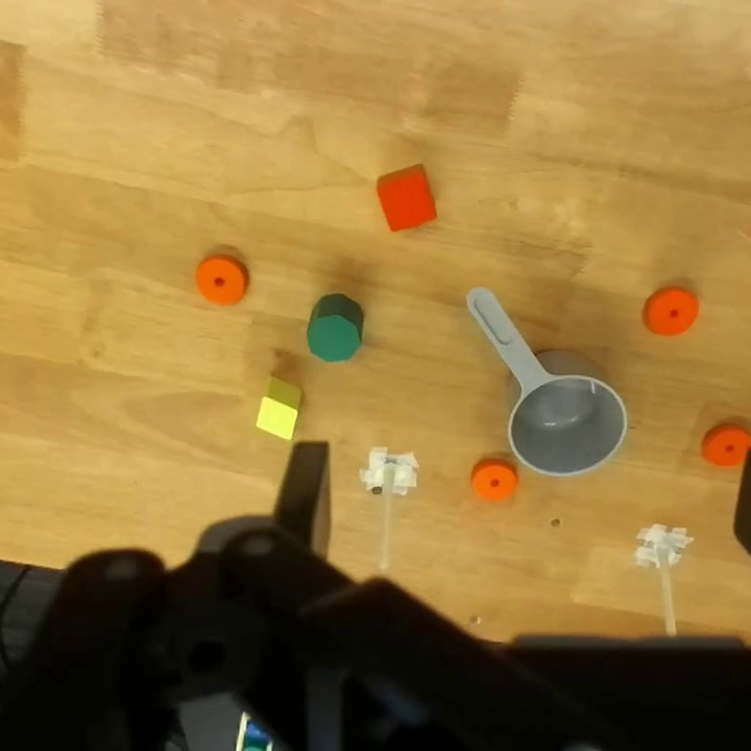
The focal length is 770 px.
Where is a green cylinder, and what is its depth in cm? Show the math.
Location: (336, 330)
Opposite edges: (307, 328), (362, 328)
Size in pixels = 362 - 307 = 55 px
Real size: about 3.8 cm
Depth = focal length * real size / size in pixels = 770 * 3.8 / 55 = 53.2 cm
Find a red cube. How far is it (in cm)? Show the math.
Location: (406, 198)
Opposite edges: (397, 170), (415, 228)
Size in pixels = sqrt((415 - 397)^2 + (228 - 170)^2) = 61 px
Real size: about 3.9 cm
Depth = focal length * real size / size in pixels = 770 * 3.9 / 61 = 49.2 cm
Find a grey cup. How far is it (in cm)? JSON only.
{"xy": [570, 428], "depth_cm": 61.4}
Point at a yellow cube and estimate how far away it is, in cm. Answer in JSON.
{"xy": [280, 408], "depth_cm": 57.6}
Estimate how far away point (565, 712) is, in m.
0.073
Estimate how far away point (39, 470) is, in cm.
65.1
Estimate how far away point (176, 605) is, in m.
0.110
